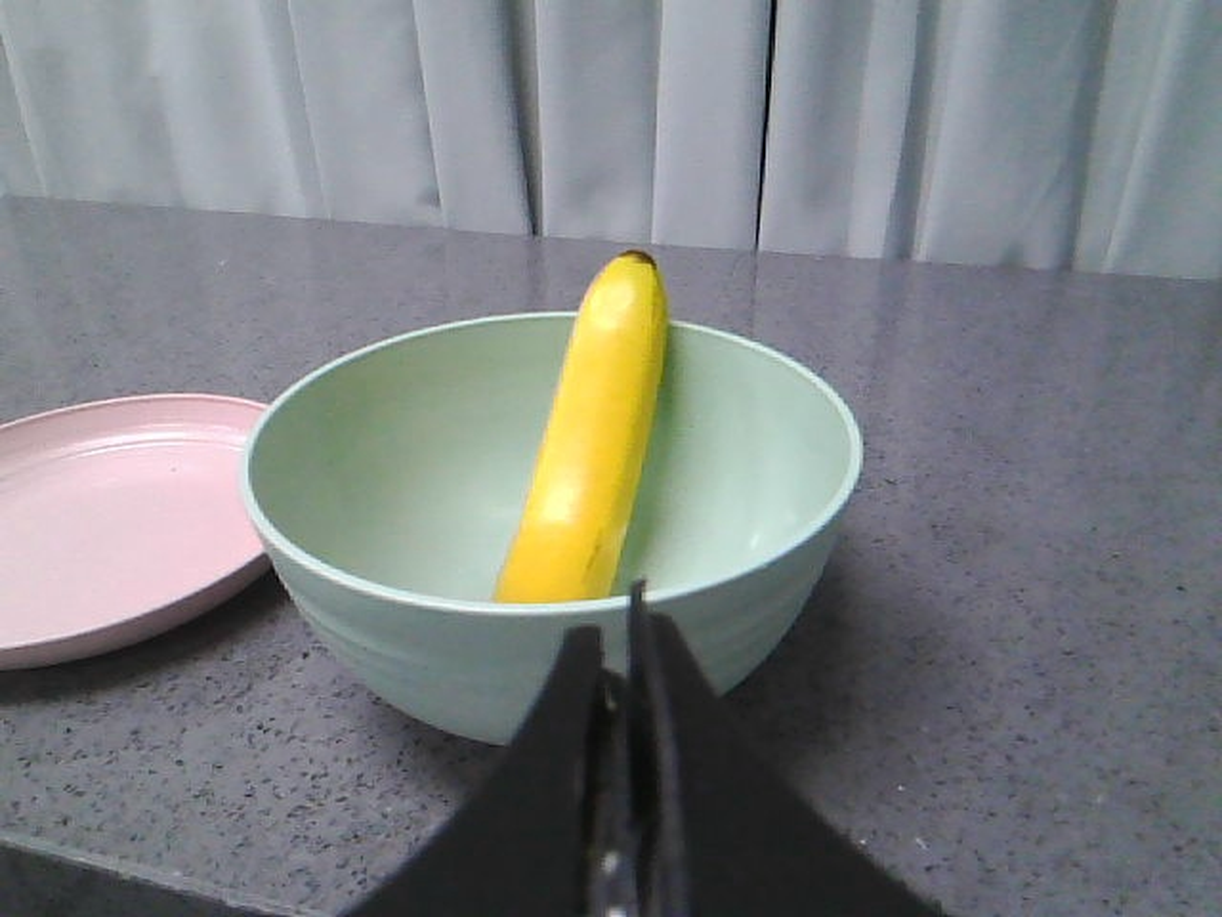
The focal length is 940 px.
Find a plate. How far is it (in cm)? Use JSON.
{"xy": [128, 535], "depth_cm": 42.4}
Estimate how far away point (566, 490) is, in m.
0.334
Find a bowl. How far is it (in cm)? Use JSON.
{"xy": [388, 467], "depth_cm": 37.4}
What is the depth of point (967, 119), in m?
0.709
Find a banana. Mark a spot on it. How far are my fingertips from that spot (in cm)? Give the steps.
Where the fingertips would meet: at (629, 694), depth ≈ 11.7 cm
Banana: at (562, 558), depth ≈ 32.2 cm
Forward = object depth - fingertip depth = 32.2 - 11.7 = 20.5 cm
Right of the fingertips ≈ -1.8 cm
Down from the fingertips ≈ 1.0 cm
Total distance = √(forward² + right² + down²) = √(20.5² + (-1.8)² + 1.0²) = 20.6 cm
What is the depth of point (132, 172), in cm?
92.9
